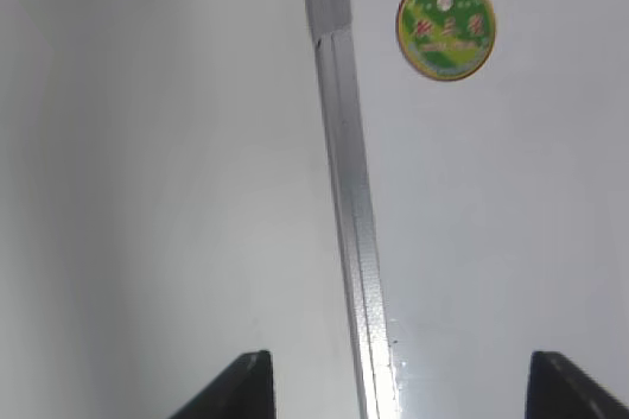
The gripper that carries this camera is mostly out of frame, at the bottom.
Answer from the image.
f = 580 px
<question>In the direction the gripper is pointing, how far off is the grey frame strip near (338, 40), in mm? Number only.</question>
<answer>220</answer>
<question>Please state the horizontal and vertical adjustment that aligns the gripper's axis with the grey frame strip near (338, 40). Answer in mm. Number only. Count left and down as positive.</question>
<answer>+25, -64</answer>
